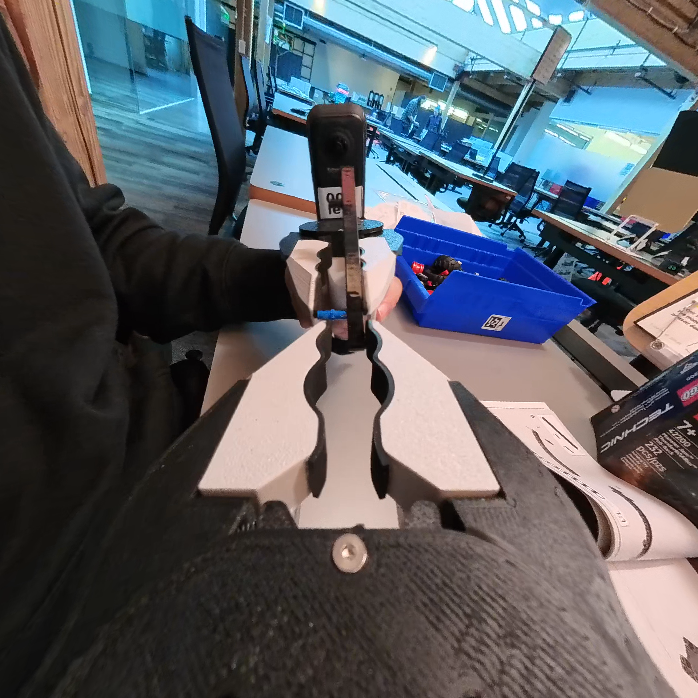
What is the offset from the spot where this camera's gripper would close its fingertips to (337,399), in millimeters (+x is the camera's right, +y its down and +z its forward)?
(-12, 65, 143)

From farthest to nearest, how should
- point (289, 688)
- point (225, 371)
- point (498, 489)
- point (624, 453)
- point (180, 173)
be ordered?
point (180, 173) → point (624, 453) → point (225, 371) → point (498, 489) → point (289, 688)

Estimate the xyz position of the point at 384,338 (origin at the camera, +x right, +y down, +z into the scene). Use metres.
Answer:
(0.014, -0.004, 0.116)

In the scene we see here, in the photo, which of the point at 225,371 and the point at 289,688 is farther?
the point at 225,371

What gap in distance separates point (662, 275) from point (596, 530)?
67.65 inches

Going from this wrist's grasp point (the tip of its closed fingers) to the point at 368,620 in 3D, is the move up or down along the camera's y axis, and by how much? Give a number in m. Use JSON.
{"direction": "down", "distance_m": 0.054}

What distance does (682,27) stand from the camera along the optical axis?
13.379 feet

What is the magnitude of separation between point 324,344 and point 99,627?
9.0cm

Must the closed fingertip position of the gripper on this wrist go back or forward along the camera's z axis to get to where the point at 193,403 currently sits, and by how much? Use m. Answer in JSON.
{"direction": "forward", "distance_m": 0.140}

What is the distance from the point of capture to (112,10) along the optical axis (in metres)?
3.510

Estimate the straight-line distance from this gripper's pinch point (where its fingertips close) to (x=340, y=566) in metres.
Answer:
0.115

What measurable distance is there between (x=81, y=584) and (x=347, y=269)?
205 mm

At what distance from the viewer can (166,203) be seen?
2.246m

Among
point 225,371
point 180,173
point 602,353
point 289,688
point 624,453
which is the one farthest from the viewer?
point 180,173

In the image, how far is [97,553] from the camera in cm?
17.1

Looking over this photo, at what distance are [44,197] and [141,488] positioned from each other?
0.208 m

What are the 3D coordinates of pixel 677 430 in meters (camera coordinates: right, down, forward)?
(0.312, 0.077, 0.278)

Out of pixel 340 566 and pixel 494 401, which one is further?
pixel 494 401

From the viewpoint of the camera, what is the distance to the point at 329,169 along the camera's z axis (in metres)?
0.238

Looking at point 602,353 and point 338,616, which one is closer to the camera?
point 338,616

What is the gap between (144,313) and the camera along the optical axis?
29.6 centimetres

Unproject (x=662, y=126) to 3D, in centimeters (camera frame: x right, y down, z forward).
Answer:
(517.0, -366.1, 482.3)

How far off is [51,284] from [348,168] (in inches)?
7.27

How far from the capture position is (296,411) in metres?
0.082

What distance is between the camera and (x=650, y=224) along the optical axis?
1524 millimetres

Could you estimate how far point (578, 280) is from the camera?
2047 millimetres

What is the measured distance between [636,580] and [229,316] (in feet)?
1.427
